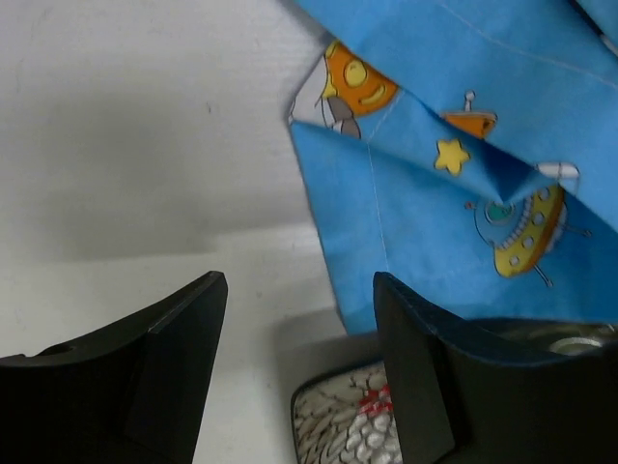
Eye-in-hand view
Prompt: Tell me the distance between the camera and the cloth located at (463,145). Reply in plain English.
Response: 4.9 inches.

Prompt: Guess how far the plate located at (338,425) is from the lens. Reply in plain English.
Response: Estimated at 6.8 inches.

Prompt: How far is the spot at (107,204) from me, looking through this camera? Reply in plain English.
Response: Roughly 5.5 inches from the viewpoint.

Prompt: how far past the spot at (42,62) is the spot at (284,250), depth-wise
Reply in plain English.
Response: Depth difference is 1.8 inches.

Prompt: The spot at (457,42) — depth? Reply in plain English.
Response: Close to 4.7 inches.

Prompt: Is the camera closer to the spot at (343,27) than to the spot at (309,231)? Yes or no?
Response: Yes.

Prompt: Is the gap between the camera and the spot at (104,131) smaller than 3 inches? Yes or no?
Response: No.

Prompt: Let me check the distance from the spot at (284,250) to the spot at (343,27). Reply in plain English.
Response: Approximately 3.4 inches.

